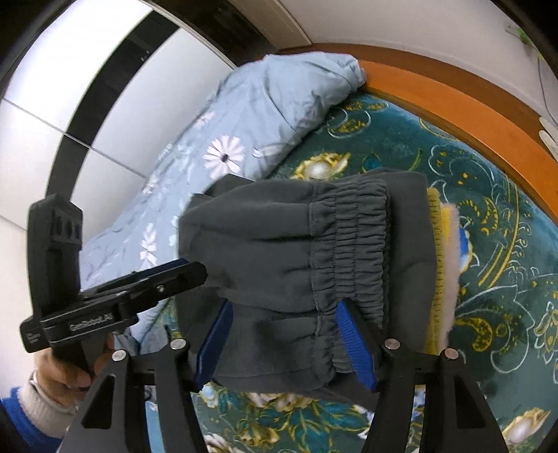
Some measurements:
A straight line from the elastic waistband at (352, 244) to the grey garment at (264, 251) would be 59 mm long.
In terms of distance to the camera, between the grey garment at (264, 251) and the elastic waistband at (352, 244) the larger belongs to the grey garment.
The estimated depth of the spot at (263, 356) from the camera is 137 mm.
The picture puts the spot at (189, 115) at a depth of 1329 mm.
